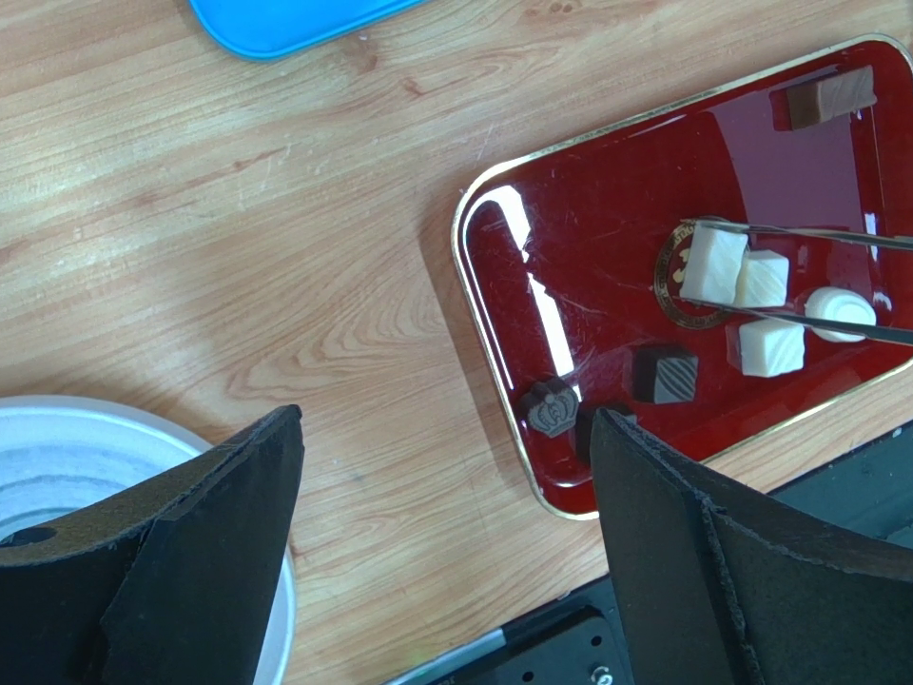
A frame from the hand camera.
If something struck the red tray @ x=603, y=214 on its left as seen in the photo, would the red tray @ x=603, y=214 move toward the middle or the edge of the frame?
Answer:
The edge.
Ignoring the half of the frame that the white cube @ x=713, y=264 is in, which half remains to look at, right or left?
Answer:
Left.
